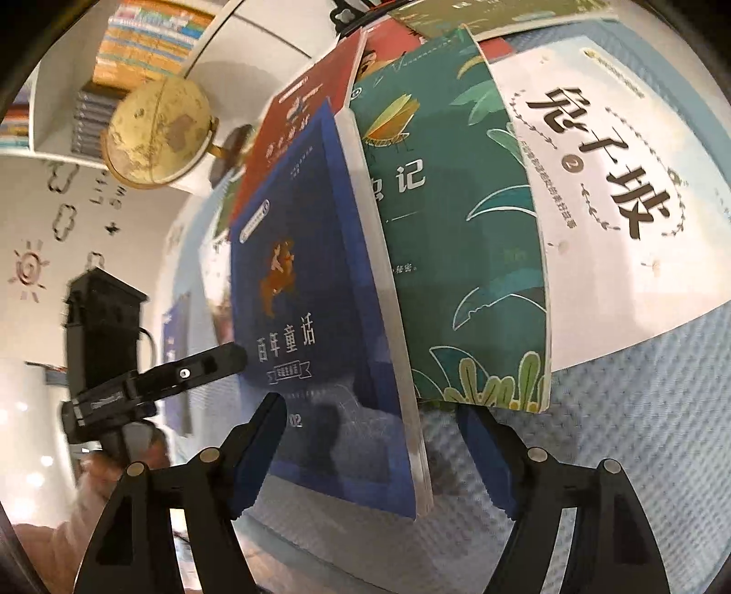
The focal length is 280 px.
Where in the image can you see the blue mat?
(639,411)

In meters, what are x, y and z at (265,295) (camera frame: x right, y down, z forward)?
(-0.072, -0.019, 0.186)

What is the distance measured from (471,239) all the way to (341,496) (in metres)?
0.143

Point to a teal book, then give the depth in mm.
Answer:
(456,229), 108 mm

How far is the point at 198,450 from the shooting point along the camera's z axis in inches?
12.78

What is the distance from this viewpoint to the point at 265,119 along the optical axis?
0.911 feet

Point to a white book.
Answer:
(616,183)

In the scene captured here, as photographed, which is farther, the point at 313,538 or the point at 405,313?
the point at 313,538

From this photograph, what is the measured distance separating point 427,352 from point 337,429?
0.202 feet

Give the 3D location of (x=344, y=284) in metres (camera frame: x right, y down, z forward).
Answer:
(-0.011, -0.018, 0.130)

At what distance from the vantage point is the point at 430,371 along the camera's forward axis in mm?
112

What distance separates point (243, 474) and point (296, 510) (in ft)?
0.484

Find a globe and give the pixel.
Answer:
[156, 133]

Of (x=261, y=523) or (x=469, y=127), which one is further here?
(x=261, y=523)

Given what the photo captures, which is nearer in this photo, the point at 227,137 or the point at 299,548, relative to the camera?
the point at 299,548

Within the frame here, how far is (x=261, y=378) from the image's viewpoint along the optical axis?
0.629 feet

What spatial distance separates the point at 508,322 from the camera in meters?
0.090

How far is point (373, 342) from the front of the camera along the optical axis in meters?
0.119

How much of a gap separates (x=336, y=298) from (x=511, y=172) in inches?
3.87

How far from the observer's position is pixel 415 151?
0.124 meters

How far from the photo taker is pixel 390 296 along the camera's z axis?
12.0 centimetres
